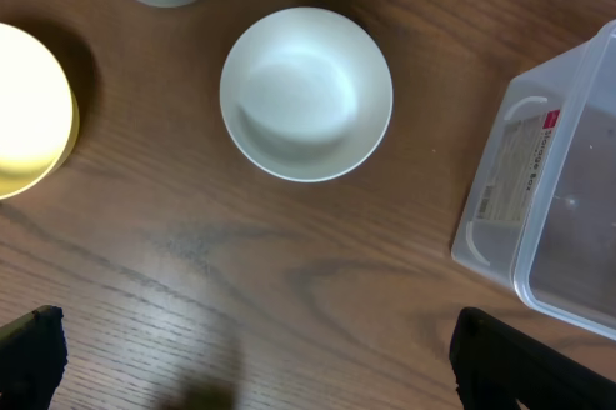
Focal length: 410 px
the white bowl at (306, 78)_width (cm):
12.0
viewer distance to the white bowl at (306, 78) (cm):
32.1
